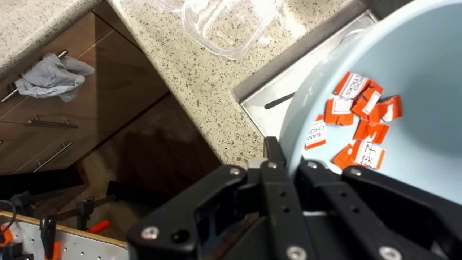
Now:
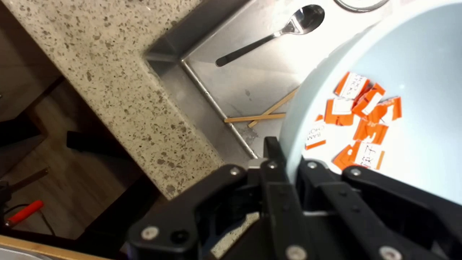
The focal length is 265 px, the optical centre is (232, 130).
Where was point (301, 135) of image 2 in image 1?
moved
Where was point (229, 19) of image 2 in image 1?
[274, 78]
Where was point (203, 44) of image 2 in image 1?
[256, 94]
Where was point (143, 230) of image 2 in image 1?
on the gripper
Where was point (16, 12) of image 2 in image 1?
[159, 67]
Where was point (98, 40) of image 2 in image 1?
[206, 82]
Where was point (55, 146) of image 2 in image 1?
[93, 196]
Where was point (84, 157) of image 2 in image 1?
[117, 207]
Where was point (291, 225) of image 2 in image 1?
on the gripper
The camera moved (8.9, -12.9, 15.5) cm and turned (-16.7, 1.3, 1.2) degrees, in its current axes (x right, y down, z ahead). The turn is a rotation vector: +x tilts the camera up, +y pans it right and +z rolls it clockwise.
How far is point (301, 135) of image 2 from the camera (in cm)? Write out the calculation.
Match in image 1: it moved, so can't triangulate
Estimated depth ≈ 13.1 cm
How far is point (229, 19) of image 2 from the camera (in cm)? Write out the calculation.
Match in image 1: (274, 78)
Lens distortion: small
Corrected for the turn = (274, 78) rotated by (16.7, -1.3, -1.2) degrees = (270, -10)
Shift in x = 270 − 229 = 41 px
Pixels from centre = 270 − 232 = 38 px
Depth = (focal length × move right − pixels from centre × move ahead) / shift = (265 × 8.9 − 38 × 15.5) / 41 = (2358.5 − 589) / 41 = 1769.5 / 41 = 43.2 cm
